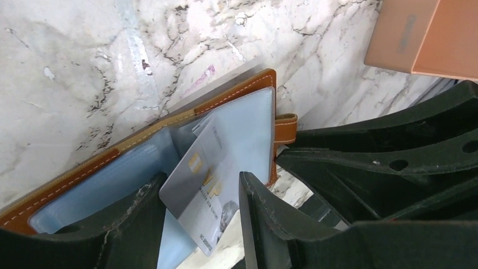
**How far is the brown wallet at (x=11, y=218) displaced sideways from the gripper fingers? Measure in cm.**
left by 7.7

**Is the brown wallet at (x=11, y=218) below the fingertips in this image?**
yes

